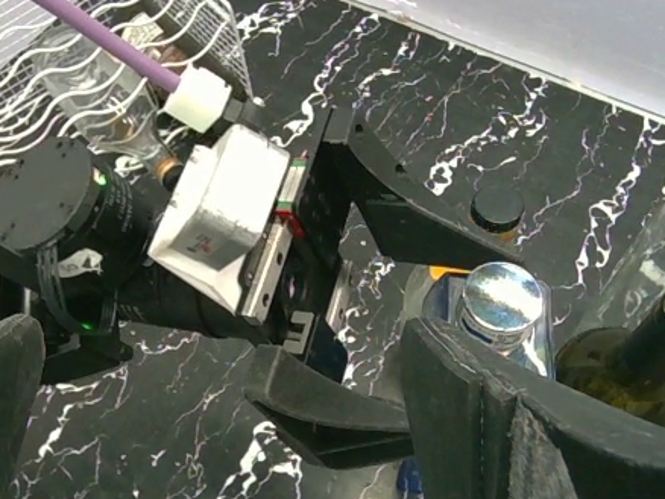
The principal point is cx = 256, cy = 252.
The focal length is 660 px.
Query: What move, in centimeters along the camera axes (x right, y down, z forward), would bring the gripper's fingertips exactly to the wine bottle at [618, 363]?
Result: (20.1, 4.2, 19.9)
